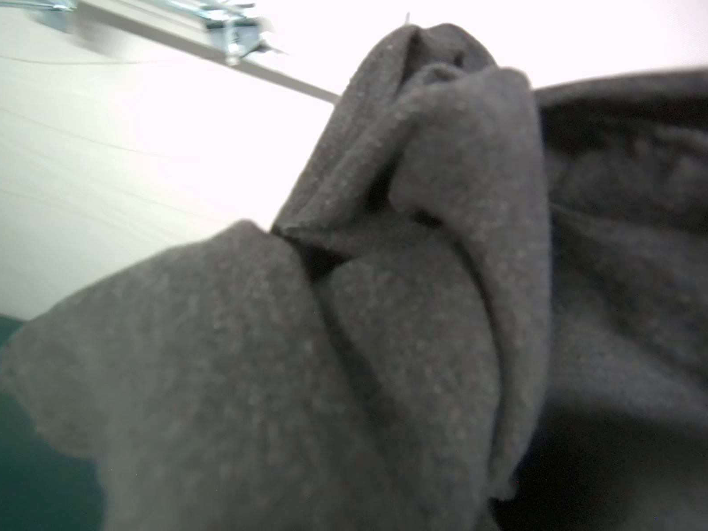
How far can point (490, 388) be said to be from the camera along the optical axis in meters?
0.06

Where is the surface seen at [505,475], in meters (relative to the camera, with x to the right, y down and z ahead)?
(0.033, 0.043, 0.064)

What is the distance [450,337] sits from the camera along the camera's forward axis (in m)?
0.06

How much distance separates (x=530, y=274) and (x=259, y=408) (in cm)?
6.2

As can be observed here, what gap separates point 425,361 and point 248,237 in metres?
0.05

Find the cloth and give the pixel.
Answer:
[404, 322]

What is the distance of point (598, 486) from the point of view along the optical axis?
0.06m

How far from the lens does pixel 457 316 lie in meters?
0.06

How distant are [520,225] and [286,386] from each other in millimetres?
59

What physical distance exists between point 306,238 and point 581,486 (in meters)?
0.08

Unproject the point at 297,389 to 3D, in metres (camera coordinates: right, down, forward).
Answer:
(-0.011, 0.023, 0.062)

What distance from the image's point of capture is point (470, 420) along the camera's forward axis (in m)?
0.06

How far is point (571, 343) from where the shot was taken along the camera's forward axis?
64 mm

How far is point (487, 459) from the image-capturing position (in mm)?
64

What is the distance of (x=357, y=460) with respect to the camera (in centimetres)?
6.1
